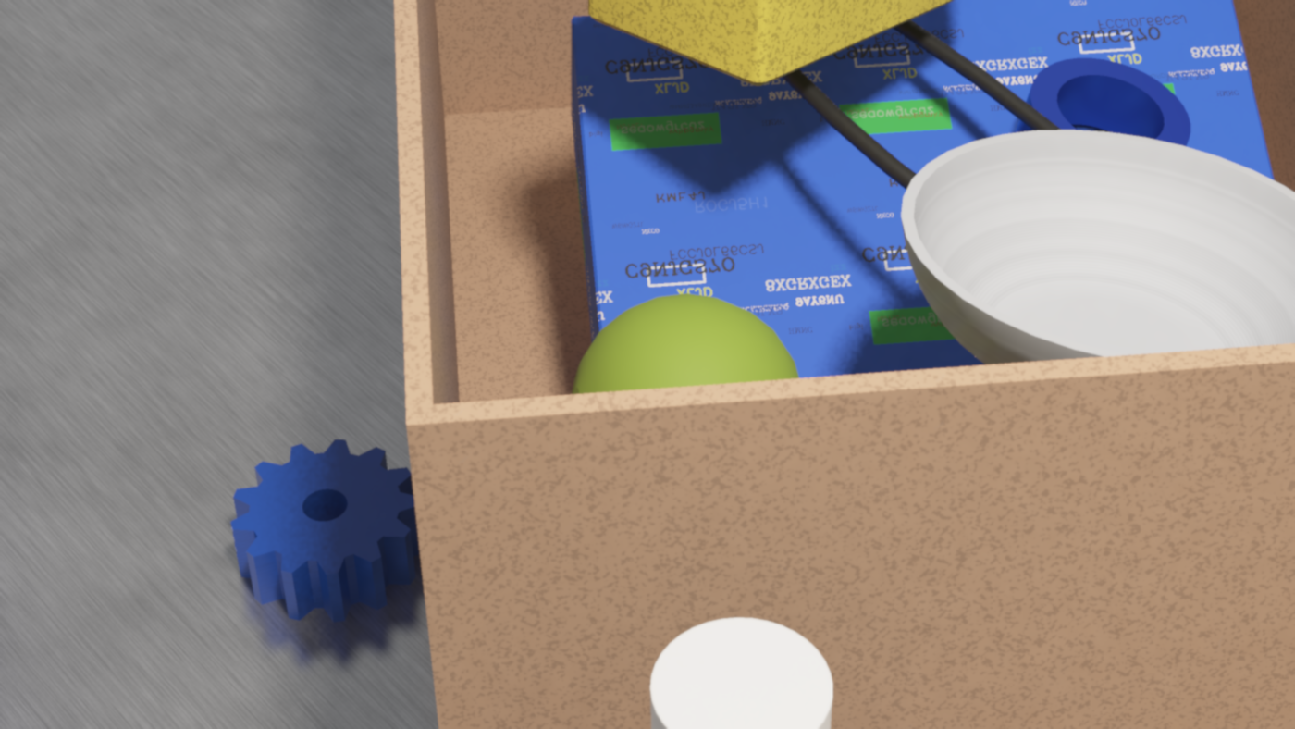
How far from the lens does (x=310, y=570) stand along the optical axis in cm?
70.2

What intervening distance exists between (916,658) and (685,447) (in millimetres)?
85

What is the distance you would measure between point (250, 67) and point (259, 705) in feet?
1.047

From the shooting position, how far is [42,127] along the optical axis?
89.3cm

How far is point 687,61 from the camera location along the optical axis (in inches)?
28.44

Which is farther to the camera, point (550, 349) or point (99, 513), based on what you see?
point (550, 349)

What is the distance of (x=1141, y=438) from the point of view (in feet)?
1.557

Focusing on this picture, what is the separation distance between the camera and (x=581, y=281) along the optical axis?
2.686 ft

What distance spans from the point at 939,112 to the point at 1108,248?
0.115 meters

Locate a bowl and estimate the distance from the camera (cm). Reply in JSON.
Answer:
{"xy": [1100, 248], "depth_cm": 61.7}

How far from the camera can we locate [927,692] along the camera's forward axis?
522mm

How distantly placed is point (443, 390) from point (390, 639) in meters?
0.169

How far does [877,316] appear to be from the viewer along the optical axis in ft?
2.255

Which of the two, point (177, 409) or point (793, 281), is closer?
point (793, 281)

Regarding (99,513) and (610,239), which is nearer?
(610,239)

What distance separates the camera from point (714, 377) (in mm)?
541

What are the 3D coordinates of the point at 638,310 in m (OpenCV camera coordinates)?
(-0.002, -0.013, 0.558)

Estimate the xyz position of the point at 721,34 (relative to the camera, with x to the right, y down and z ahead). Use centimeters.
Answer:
(2.0, -8.7, 62.8)
